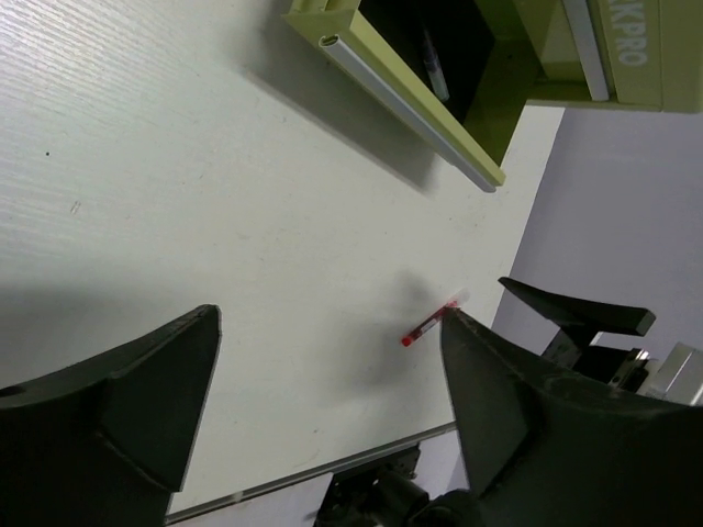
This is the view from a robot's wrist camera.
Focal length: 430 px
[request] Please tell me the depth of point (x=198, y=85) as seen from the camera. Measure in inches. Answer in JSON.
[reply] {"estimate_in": 9.3}
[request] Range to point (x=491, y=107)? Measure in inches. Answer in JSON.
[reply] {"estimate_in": 15.9}
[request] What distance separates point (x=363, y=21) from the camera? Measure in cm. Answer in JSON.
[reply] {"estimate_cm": 20.9}
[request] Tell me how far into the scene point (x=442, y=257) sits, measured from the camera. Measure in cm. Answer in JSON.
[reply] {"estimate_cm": 51.3}
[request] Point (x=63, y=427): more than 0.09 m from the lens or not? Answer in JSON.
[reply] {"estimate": false}
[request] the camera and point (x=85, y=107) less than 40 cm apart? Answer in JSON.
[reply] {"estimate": true}
